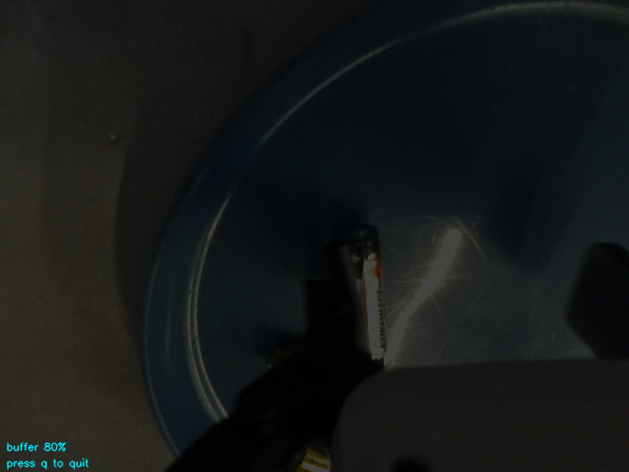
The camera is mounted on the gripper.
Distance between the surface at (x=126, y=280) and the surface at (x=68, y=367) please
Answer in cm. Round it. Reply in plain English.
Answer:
Roughly 5 cm.
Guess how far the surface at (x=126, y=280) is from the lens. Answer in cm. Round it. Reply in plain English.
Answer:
About 16 cm from the camera.
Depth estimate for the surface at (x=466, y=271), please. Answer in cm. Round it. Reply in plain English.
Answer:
17 cm from the camera.
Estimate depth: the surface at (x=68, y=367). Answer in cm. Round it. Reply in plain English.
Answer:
I'd estimate 17 cm.
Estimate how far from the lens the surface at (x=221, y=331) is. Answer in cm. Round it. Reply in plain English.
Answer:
It's 17 cm away.
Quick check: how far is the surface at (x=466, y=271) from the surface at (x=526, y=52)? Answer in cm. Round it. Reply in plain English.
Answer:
I'd say 7 cm.
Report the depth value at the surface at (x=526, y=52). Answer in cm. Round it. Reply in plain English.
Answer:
Estimated at 14 cm.
